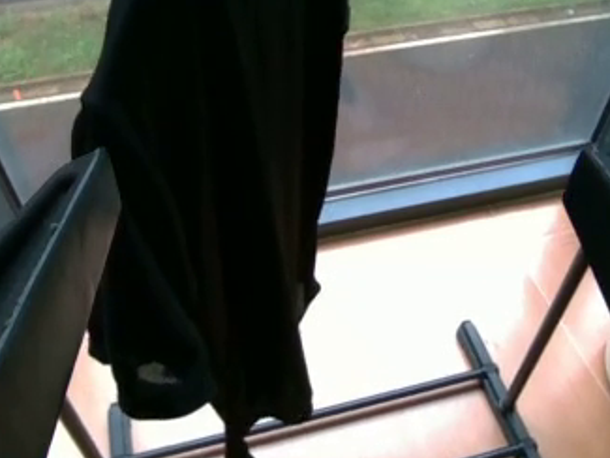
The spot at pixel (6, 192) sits 127.5 cm from the camera.
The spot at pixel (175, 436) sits 122.2 cm from the camera.
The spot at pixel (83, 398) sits 128.1 cm from the camera.
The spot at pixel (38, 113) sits 121.0 cm from the camera.
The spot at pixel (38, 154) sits 129.5 cm from the camera.
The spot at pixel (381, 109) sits 136.4 cm from the camera.
